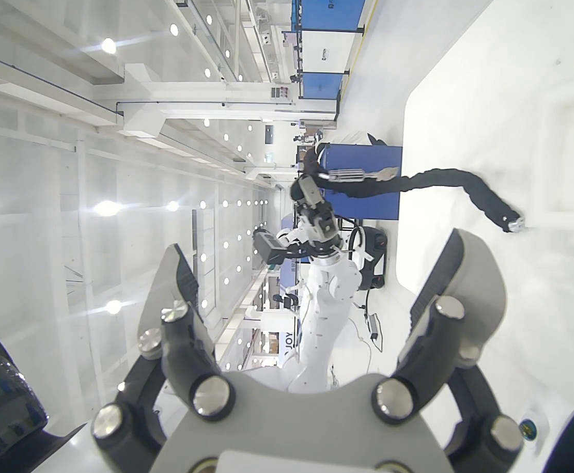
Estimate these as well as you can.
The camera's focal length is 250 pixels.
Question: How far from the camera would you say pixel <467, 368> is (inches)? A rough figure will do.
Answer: 3 inches.

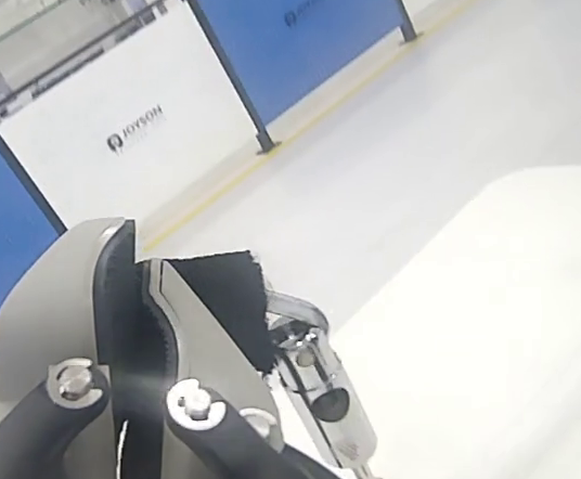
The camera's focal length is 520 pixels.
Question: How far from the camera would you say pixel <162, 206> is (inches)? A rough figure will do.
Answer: 130 inches.

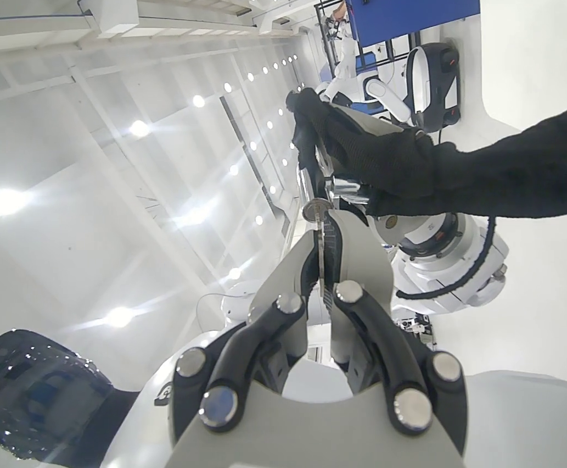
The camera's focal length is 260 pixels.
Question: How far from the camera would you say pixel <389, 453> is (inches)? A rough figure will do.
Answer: 2 inches.

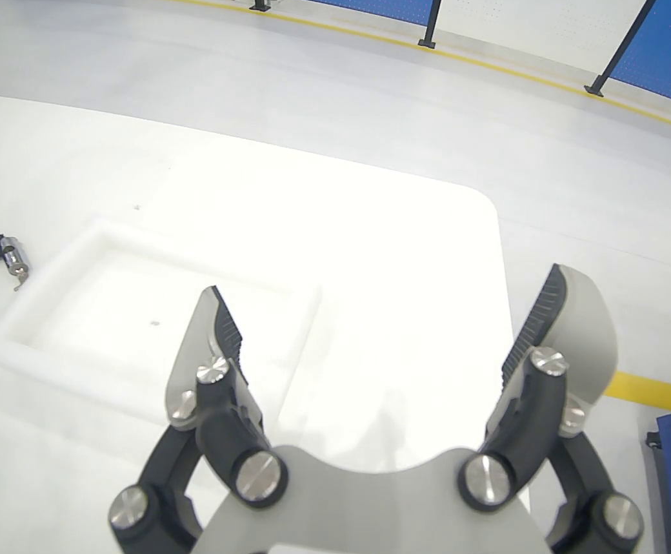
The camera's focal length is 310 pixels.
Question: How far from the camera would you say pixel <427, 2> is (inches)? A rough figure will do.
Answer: 86 inches.

